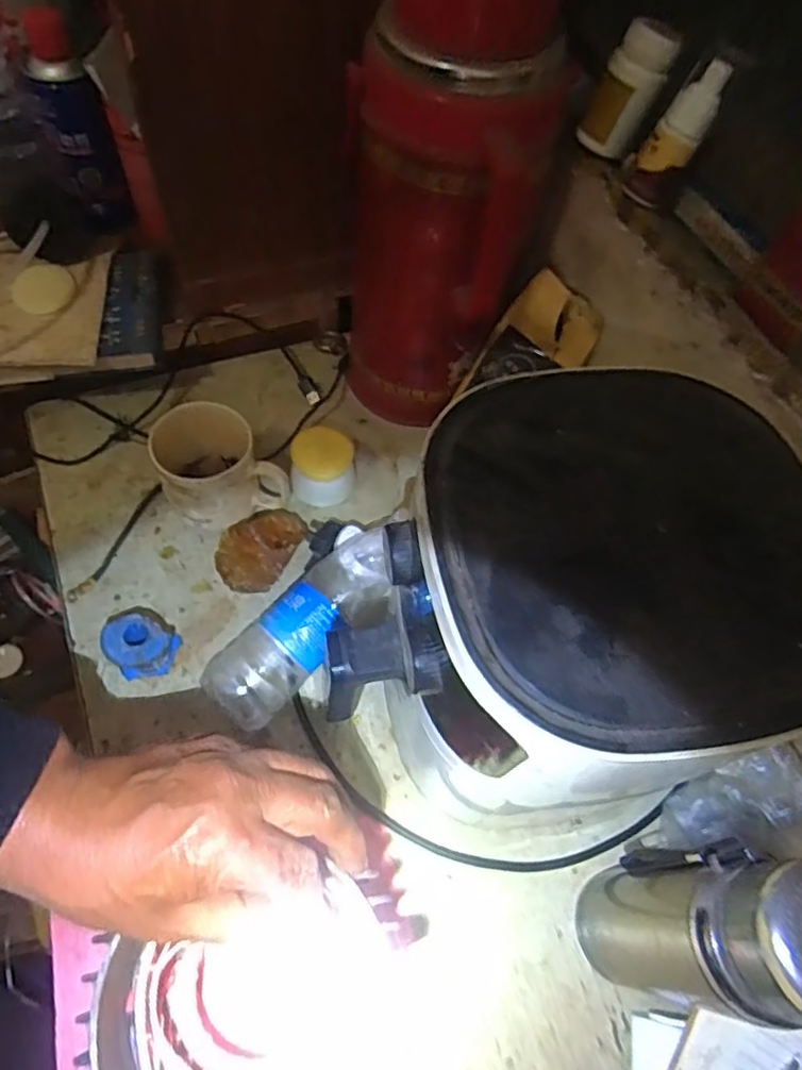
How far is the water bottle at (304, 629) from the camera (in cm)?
53.4
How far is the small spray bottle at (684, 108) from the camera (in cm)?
45.2
